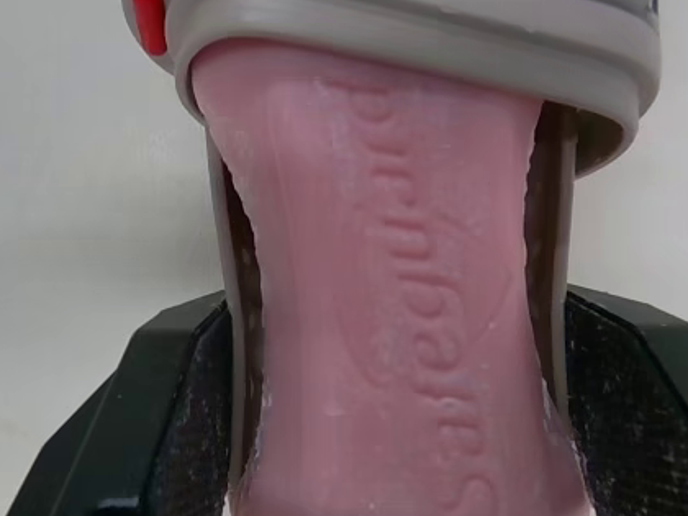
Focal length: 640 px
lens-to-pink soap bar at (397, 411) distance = 7.6 cm.
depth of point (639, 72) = 7.8 cm.
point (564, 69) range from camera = 7.5 cm.
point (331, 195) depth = 7.3 cm.
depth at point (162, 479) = 6.3 cm.
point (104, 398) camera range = 6.9 cm.
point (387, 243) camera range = 7.5 cm.
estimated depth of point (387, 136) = 7.2 cm.
